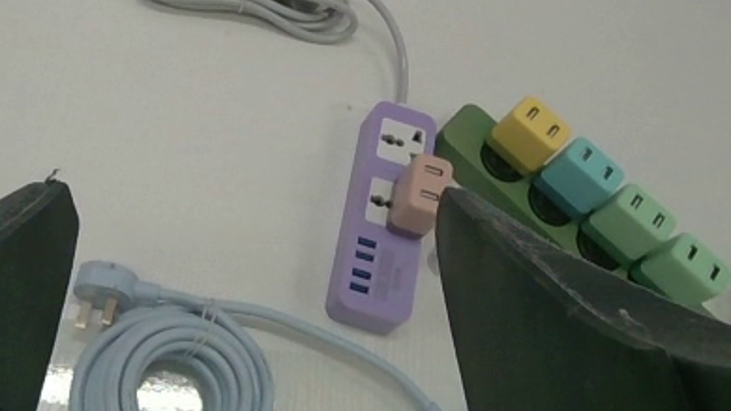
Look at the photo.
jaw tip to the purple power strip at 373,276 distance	33.4 centimeters
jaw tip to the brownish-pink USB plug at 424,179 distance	32.2 centimeters
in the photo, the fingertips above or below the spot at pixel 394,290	above
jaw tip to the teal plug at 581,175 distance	39.6 centimeters
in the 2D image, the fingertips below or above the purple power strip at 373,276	above
